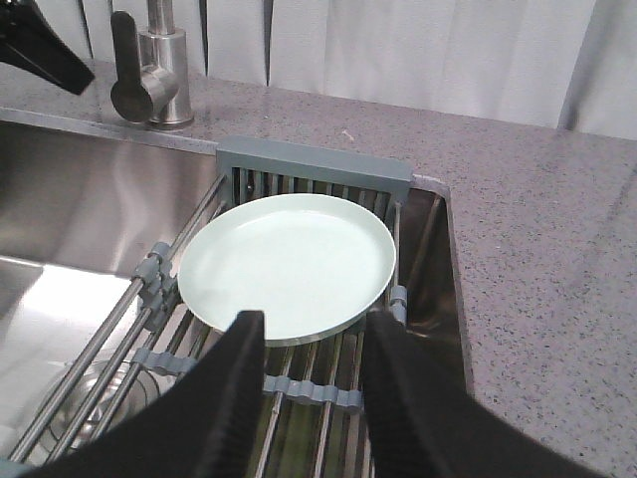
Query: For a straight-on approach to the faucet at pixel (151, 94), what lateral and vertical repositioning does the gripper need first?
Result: About 14.8 cm to the left and 1.8 cm up.
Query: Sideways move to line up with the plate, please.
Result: Roughly 0.4 cm to the left for the plate.
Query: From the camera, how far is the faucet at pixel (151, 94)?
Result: Roughly 45.4 cm from the viewpoint.
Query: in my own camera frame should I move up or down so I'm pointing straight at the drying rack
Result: Looks like down.
